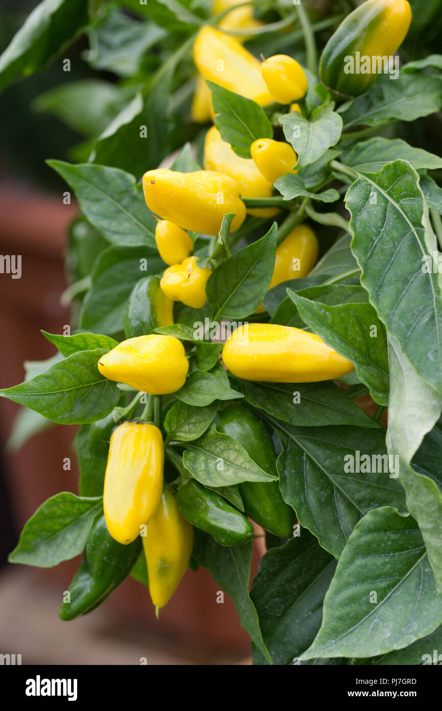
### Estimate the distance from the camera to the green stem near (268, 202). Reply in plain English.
Looking through the camera, the green stem near (268, 202) is about 45.4 centimetres away.

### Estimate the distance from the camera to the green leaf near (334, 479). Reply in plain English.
The distance from the camera to the green leaf near (334, 479) is 42.7 centimetres.

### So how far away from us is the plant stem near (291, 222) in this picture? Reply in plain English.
The plant stem near (291, 222) has a depth from the camera of 46.4 centimetres.

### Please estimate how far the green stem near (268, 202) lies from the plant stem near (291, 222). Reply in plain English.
The direct distance between the green stem near (268, 202) and the plant stem near (291, 222) works out to 1.8 centimetres.

